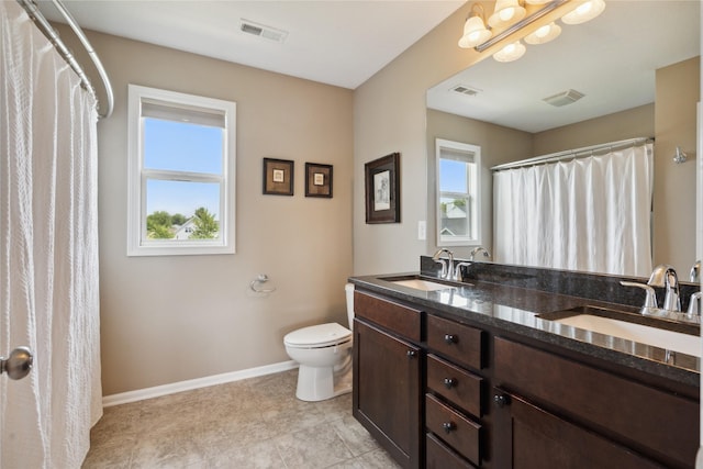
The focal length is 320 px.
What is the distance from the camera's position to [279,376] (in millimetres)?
2621

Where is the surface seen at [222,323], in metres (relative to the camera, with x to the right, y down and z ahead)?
(-1.01, 0.69, 2.50)

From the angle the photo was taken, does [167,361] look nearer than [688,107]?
No

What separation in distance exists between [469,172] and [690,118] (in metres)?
0.93

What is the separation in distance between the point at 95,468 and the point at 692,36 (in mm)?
3092

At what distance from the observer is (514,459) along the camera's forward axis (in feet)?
3.22

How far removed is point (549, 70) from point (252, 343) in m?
2.64

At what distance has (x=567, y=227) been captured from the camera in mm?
1450

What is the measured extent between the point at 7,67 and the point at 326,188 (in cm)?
208

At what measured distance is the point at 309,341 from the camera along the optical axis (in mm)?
2180

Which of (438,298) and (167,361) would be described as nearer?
(438,298)

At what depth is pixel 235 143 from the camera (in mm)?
2518

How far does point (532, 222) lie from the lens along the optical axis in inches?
63.7

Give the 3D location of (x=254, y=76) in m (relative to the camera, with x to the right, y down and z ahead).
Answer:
(-0.79, -1.28, 2.60)

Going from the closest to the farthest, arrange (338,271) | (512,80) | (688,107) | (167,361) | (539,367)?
(539,367) → (688,107) → (512,80) → (167,361) → (338,271)

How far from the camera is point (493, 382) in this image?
1059 millimetres

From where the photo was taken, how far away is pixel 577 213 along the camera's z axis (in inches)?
56.0

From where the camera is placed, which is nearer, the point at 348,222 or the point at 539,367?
the point at 539,367

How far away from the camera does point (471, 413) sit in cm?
113

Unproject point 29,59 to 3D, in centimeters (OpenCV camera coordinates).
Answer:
(-111, -60, 110)

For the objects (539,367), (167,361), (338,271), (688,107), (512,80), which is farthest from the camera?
(338,271)

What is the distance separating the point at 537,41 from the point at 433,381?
1620mm

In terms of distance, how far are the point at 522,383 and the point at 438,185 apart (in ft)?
4.40
